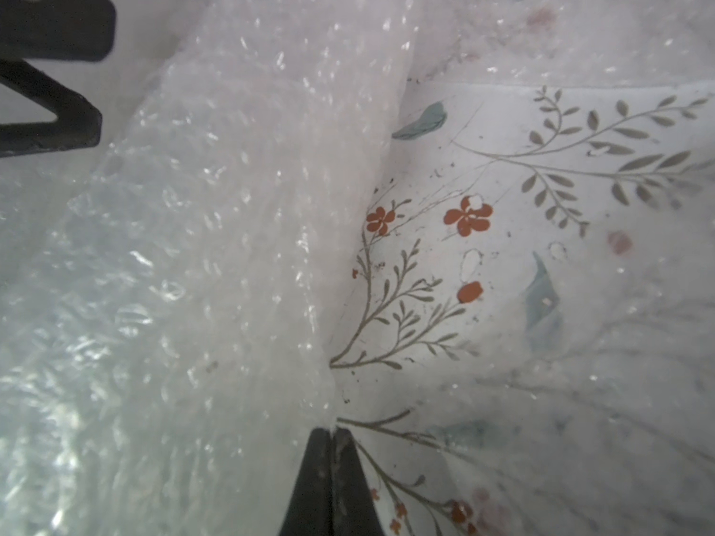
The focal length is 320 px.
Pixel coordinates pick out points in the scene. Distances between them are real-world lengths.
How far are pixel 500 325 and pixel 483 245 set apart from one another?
0.029 metres

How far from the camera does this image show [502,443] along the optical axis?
107mm

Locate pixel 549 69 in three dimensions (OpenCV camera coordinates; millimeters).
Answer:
(80, -79, 142)

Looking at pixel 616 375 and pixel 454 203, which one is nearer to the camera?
pixel 616 375

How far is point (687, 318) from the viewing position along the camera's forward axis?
4.10 inches

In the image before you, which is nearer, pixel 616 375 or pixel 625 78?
pixel 616 375

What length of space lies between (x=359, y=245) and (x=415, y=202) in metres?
0.030

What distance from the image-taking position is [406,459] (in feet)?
0.370

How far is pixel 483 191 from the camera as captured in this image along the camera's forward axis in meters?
0.134

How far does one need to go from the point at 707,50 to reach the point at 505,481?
0.521ft

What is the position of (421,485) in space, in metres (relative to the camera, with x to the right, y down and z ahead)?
(0.021, 0.068, 0.109)

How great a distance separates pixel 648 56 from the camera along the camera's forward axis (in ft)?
0.432

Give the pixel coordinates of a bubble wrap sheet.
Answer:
[225,245]

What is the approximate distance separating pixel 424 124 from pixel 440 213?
4.4 centimetres

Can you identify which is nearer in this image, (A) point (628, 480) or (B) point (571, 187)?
(A) point (628, 480)

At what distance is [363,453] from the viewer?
117 mm

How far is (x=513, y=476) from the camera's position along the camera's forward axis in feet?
0.340

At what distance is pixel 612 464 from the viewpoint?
0.323ft
